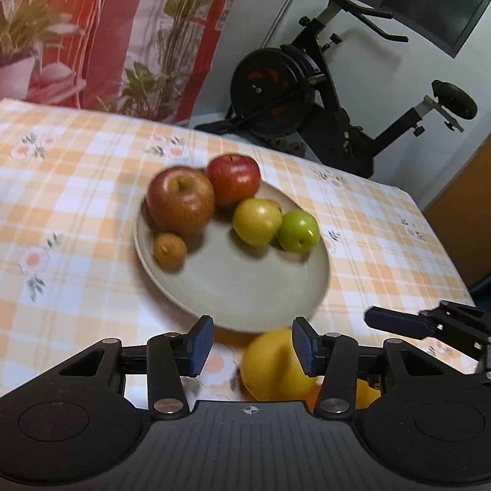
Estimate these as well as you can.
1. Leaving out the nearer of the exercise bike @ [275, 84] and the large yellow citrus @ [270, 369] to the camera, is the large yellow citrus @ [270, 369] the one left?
no
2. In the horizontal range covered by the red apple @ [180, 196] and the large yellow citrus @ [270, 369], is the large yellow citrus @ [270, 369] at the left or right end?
right
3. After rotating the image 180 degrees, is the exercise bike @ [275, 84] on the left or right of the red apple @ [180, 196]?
left
